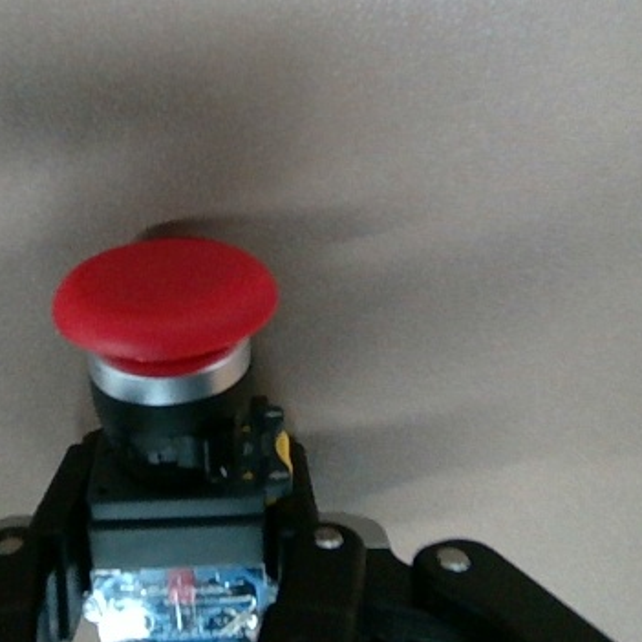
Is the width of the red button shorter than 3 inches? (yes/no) Yes.
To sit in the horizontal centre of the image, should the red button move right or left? Right.
